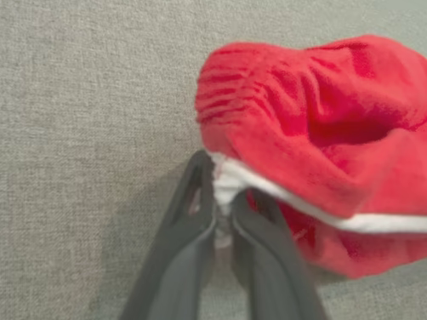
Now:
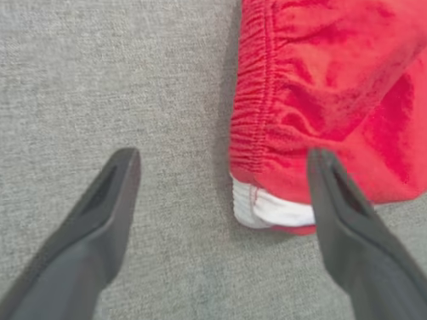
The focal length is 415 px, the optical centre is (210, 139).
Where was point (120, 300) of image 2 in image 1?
out of view
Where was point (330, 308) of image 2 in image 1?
out of view
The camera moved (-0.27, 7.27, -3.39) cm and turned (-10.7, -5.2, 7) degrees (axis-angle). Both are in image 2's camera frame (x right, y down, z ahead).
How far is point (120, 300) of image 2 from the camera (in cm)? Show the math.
Same point in image 1: out of view, so can't triangulate
Depth by eye: about 15.3 cm
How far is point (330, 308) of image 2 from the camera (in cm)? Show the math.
Same point in image 1: out of view, so can't triangulate
Depth by eye: about 18.8 cm
